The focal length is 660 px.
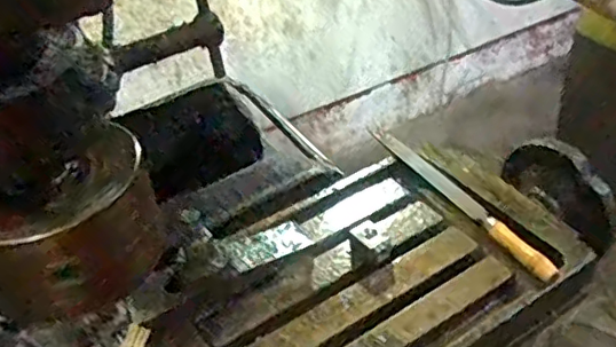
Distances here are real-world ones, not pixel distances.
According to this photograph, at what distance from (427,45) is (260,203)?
161.2 centimetres

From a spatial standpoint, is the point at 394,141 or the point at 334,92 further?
the point at 334,92

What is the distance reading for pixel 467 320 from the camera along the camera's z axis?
54.6 centimetres

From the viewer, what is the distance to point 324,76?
6.597 ft

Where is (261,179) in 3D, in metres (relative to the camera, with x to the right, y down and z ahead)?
(-0.046, 0.006, 0.679)

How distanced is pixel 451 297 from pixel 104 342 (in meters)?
0.280

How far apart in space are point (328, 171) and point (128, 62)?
0.339 metres

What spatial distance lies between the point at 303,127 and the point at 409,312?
1527mm

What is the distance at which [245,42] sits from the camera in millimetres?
1807

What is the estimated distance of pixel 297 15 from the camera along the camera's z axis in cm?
185.6

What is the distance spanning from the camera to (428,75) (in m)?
2.272

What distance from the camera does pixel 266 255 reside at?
56.6 cm

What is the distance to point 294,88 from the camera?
196.4cm

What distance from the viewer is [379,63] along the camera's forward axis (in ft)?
6.902

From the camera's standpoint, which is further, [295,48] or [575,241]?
[295,48]

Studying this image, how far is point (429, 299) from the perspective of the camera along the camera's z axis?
1.822 ft

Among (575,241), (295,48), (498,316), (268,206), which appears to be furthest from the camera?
(295,48)

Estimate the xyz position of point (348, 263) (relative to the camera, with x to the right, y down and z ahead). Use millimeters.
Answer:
(37, 83, 597)

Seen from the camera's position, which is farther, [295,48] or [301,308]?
[295,48]

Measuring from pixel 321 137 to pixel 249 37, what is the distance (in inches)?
17.09

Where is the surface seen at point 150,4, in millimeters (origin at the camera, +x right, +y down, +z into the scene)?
(-368, -398, 1615)

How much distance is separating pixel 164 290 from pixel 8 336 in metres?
0.116

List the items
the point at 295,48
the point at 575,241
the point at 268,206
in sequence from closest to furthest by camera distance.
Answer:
1. the point at 575,241
2. the point at 268,206
3. the point at 295,48
